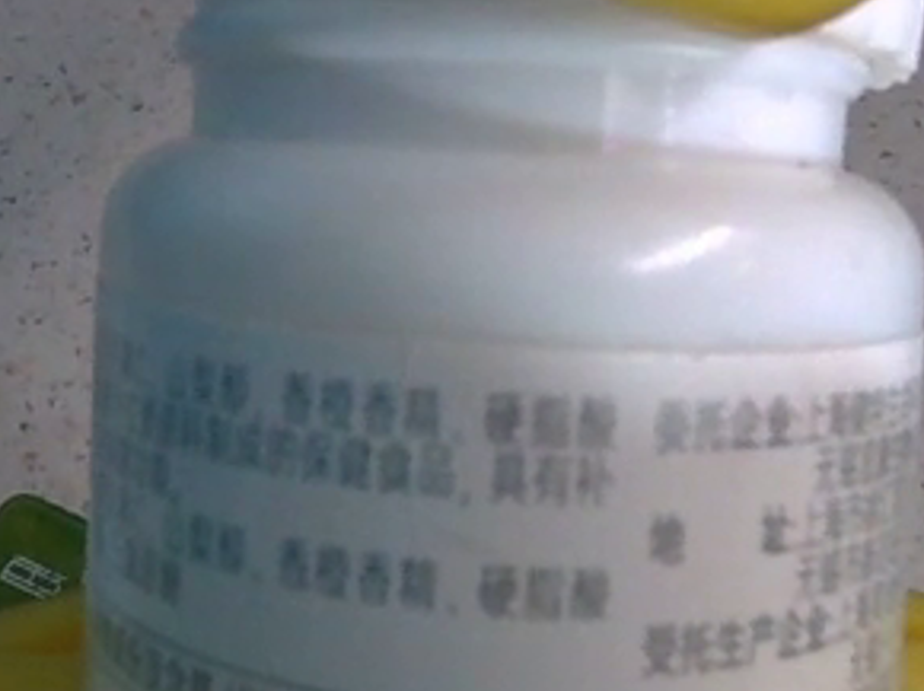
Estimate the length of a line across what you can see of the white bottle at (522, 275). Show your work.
Real size ~ 3.8 cm
Endpoints: (100, 262), (922, 288)
Size in the image = sqrt((922 - 100)**2 + (288 - 262)**2) = 822 px
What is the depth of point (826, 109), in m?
0.06
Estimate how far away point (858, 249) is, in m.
0.05
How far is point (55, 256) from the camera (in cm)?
32.3
